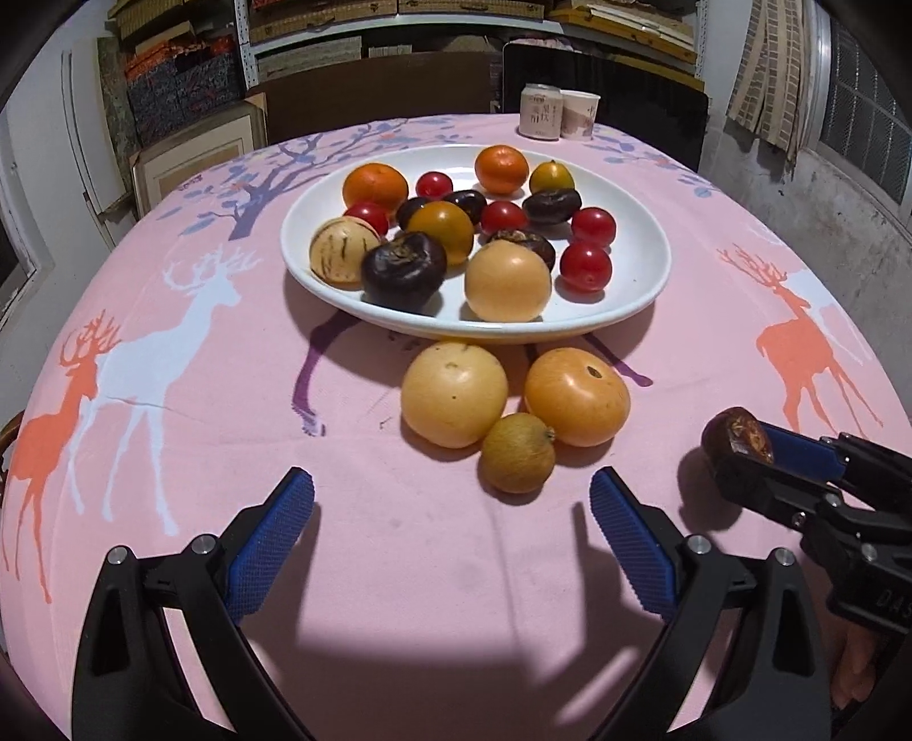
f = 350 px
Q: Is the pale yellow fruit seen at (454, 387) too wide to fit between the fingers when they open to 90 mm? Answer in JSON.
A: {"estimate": false}
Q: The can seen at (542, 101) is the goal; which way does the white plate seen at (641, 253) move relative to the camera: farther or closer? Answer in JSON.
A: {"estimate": "farther"}
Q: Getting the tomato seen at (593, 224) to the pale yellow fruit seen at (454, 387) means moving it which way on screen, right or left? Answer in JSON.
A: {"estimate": "left"}
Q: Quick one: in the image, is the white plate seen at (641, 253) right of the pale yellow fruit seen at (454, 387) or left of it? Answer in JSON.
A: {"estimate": "right"}
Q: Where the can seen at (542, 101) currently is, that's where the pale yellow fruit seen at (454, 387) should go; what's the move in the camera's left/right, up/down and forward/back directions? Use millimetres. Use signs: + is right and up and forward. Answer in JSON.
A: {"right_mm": 134, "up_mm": 406, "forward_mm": 261}
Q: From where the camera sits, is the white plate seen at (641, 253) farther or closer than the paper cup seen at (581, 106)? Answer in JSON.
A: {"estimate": "closer"}
